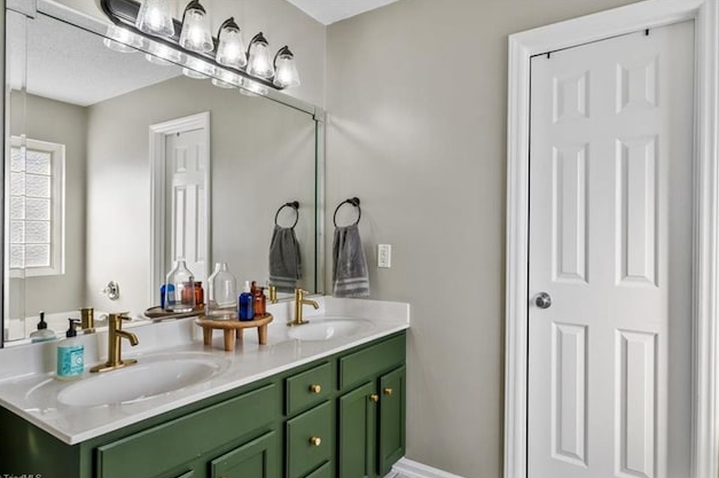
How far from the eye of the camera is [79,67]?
4.98 ft

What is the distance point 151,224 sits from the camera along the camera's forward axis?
174cm

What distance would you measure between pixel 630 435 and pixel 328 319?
1437 mm

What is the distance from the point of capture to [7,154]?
4.40ft

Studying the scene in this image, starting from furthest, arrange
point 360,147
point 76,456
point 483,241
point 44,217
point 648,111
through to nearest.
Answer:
point 360,147, point 483,241, point 648,111, point 44,217, point 76,456

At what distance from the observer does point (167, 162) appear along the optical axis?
1.79 metres

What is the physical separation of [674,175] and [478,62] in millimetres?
961

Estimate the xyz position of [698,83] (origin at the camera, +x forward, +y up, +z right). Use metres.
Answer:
(1.61, 0.57, 1.24)

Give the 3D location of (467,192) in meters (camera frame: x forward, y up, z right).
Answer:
(2.12, 0.22, 0.52)

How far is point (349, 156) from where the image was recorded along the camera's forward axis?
8.16 ft

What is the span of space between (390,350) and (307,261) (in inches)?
27.4

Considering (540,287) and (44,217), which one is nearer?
(44,217)

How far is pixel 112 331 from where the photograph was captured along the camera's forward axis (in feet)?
4.78

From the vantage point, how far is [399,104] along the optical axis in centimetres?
231

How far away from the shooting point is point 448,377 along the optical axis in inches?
85.1

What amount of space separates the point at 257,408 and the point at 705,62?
1.98 metres

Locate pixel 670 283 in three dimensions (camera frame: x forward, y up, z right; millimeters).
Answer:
(1694, -172, 1192)

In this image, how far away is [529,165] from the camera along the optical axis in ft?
6.49

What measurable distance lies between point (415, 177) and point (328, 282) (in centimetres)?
80

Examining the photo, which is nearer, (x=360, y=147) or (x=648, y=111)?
(x=648, y=111)

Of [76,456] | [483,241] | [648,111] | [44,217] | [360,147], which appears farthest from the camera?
[360,147]

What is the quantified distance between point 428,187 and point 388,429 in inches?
47.3

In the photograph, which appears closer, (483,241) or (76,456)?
(76,456)
